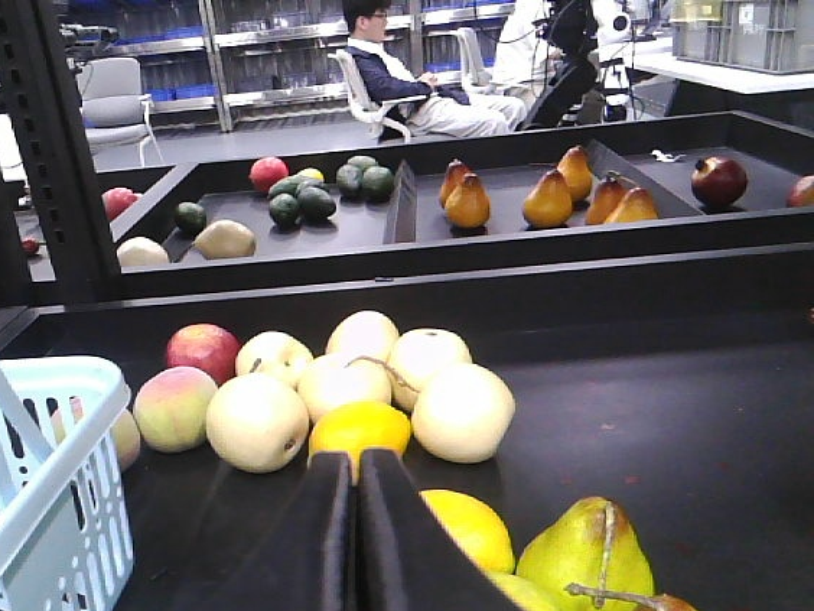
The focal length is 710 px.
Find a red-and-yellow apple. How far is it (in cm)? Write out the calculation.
Pixel: (171, 403)
Opposite edges: (162, 451), (182, 366)
Apparent size = sqrt((182 - 162)^2 + (451 - 366)^2) = 87 px
Real size: about 7.8 cm
Depth = focal length * real size / apparent size = 710 * 7.8 / 87 = 63.7 cm
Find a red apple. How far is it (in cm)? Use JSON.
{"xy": [719, 179], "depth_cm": 108.9}
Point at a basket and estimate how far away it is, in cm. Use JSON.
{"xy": [13, 552], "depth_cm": 32.8}
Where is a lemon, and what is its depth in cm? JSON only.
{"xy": [472, 523], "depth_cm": 43.9}
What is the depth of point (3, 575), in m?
0.339
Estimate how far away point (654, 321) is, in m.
0.797
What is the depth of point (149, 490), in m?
0.603
